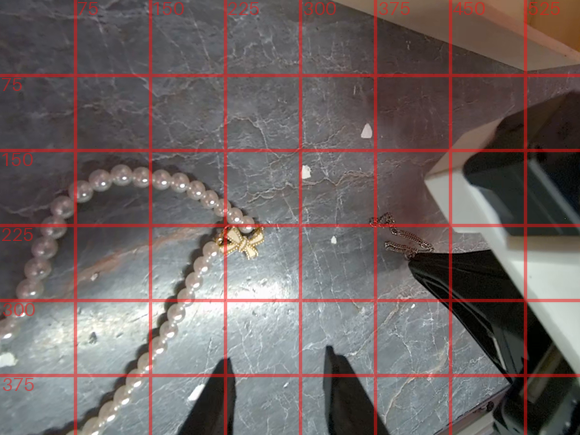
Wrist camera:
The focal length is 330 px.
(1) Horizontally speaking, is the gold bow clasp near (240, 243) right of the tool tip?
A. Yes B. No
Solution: B
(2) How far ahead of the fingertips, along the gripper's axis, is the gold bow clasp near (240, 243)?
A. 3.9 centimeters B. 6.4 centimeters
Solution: B
